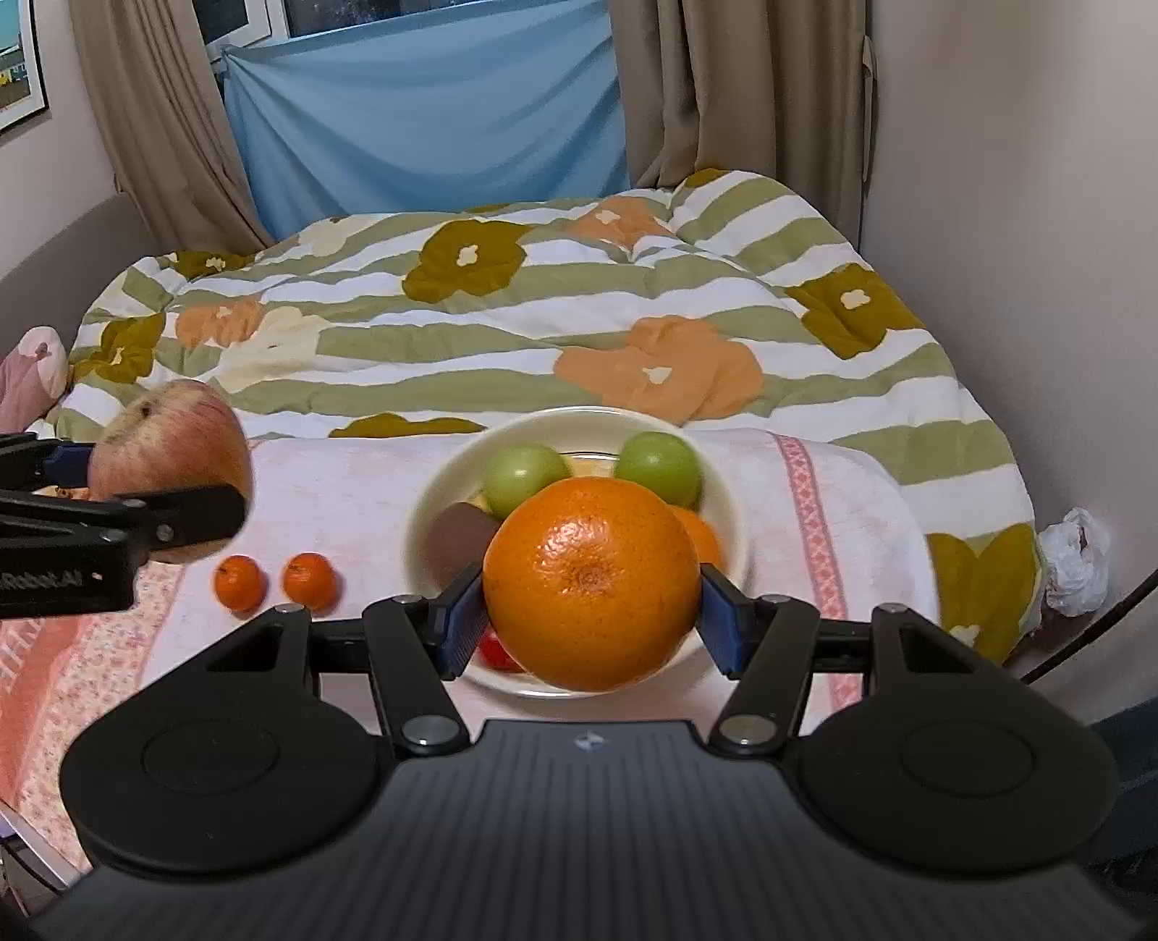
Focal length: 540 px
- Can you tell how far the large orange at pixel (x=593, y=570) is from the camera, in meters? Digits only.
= 0.111
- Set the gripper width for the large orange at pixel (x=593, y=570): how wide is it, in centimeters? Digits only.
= 4.8
